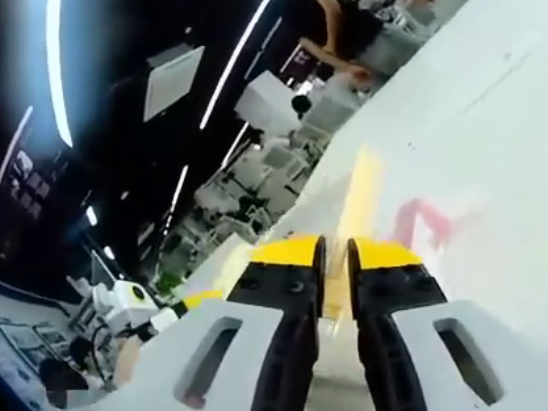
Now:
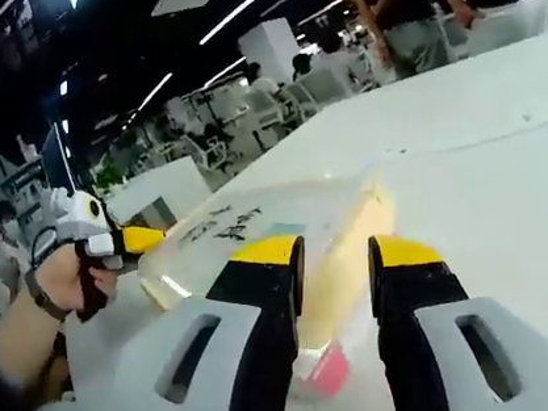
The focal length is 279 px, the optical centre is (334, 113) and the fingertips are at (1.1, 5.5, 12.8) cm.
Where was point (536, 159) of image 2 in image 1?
[531, 92]
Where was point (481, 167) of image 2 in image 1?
[483, 125]
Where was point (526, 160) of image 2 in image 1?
[522, 99]
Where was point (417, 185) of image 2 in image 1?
[431, 169]
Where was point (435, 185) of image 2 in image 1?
[447, 162]
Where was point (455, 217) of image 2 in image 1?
[474, 184]
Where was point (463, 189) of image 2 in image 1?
[473, 154]
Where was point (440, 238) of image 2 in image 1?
[467, 211]
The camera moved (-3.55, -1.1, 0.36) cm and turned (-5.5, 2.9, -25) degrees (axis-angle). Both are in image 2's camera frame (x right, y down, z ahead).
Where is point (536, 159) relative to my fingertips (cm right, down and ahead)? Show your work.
In image 1: (531, 92)
Lens distortion: too large to triangulate
Estimated depth ~ 24.8 cm
Right of the camera ~ 22.5 cm
Down from the camera ~ 5.2 cm
From the fingertips = (right, down, depth) - fingertips = (22.5, 5.2, 24.8) - (1.1, 5.5, 12.8) = (21.4, -0.3, 12.0) cm
Between the fingers? no
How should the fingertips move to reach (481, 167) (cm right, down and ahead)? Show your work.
In image 1: (483, 125)
Lens distortion: too large to triangulate
Estimated depth ~ 29.6 cm
Right of the camera ~ 17.5 cm
Down from the camera ~ 6.5 cm
From the fingertips = (right, down, depth) - fingertips = (17.5, 6.5, 29.6) - (1.1, 5.5, 12.8) = (16.4, 1.0, 16.8) cm
Between the fingers? no
